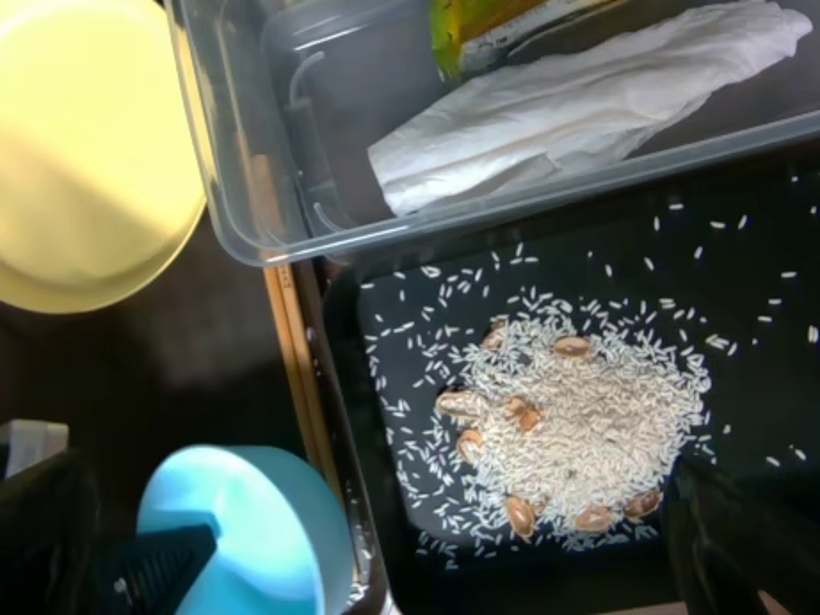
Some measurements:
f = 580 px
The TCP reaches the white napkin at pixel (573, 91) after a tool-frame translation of 9.2 cm right, 4.5 cm up and 20.9 cm forward.
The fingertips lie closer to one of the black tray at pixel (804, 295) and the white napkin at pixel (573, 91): the white napkin.
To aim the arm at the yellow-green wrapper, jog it 6.8 cm right and 7.9 cm up.
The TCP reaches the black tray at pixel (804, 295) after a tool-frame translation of 21.1 cm right, 4.7 cm down and 18.4 cm forward.
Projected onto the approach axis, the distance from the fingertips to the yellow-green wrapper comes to 22.6 cm.
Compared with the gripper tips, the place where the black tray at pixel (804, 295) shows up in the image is higher.
